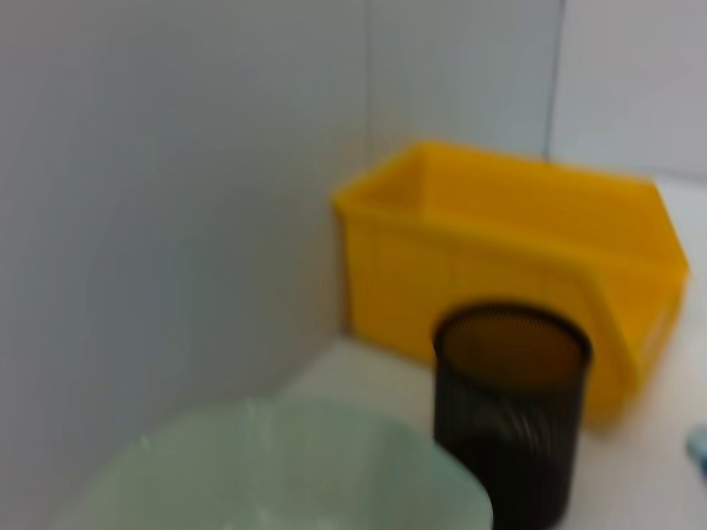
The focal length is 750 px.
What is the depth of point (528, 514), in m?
0.408
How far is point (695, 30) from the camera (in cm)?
76.9
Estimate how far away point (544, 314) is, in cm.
42.6
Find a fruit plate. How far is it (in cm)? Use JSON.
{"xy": [290, 482], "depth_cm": 43.0}
